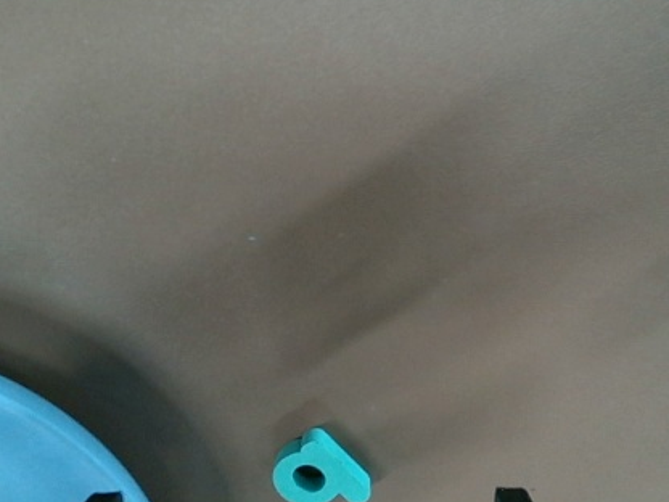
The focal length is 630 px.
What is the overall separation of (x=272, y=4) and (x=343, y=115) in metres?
0.034

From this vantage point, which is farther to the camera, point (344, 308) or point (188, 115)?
point (344, 308)

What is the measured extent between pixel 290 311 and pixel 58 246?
0.233 feet

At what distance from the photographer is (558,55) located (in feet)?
0.550

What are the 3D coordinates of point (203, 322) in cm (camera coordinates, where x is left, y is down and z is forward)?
(4.1, 2.2, 19.5)

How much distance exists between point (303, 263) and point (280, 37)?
64mm

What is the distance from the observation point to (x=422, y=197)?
18.1cm

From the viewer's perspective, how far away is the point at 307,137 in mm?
175

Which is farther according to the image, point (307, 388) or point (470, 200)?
point (307, 388)

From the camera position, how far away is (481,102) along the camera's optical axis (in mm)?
172

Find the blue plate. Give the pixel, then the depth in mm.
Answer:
(12, 436), 203 mm

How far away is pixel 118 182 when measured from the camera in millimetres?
180

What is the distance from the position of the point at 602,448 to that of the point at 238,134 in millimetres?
161

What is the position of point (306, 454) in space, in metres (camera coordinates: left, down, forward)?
(0.009, 0.067, 0.204)

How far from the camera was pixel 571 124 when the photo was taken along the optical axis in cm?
17.4

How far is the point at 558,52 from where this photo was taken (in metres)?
0.168

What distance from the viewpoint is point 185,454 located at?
212 mm
